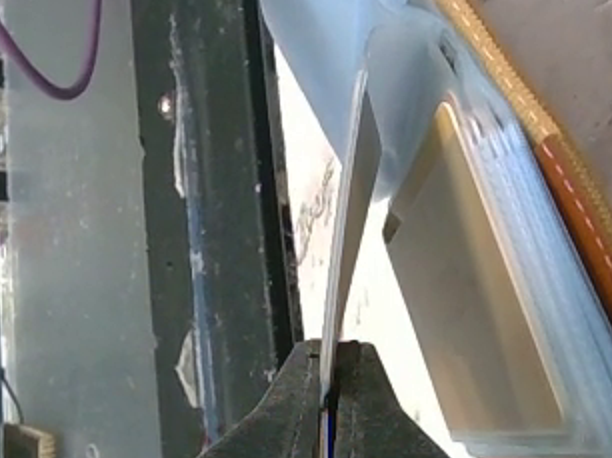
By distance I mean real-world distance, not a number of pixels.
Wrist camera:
The estimated distance from the spot at (595, 61) to the spot at (199, 333) is 0.235 meters.
The estimated distance from the spot at (387, 11) to the spot at (147, 25) is 0.327 meters.
The estimated distance from the spot at (313, 247) to the spot at (51, 59) is 0.434 meters.
The z-distance from the camera to the spot at (51, 59) is 0.635 meters.
The spot at (391, 59) is at a depth of 0.128 meters.
Seen from the camera, the spot at (313, 247) lies at a depth of 0.276 meters.
